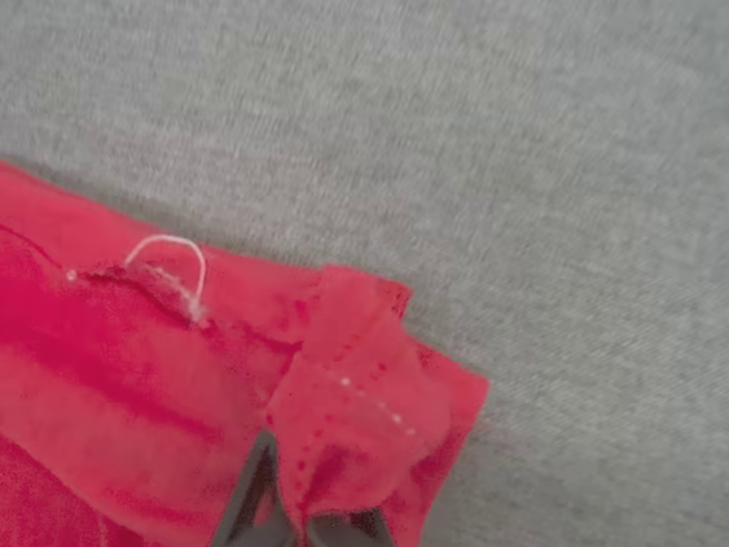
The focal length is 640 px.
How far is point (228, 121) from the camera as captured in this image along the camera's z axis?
5.98 inches

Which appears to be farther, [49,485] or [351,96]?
[351,96]

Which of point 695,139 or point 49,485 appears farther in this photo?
point 695,139

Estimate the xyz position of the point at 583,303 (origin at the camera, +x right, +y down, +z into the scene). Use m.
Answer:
(0.046, 0.007, 0.143)

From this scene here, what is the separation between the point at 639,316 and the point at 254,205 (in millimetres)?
86

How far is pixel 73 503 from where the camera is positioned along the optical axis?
12.6 cm

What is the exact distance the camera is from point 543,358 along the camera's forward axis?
0.140 m

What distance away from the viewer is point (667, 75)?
16.0 cm

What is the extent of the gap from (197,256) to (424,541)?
7.5 centimetres

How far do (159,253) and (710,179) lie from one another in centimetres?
12.1

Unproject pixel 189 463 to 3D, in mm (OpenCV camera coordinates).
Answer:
(-35, 38, 123)

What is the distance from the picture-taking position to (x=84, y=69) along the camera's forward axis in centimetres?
15.5

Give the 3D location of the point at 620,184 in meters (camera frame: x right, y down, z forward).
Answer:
(0.056, -0.019, 0.151)

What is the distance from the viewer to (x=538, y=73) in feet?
0.519

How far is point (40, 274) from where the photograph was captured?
13.2 cm

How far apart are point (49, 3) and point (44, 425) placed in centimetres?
10.7

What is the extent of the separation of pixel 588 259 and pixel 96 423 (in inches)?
4.32

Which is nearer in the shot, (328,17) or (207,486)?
(207,486)

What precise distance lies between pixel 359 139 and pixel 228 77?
3.5cm

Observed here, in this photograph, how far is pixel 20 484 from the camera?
0.127 meters

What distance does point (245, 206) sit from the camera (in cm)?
14.6
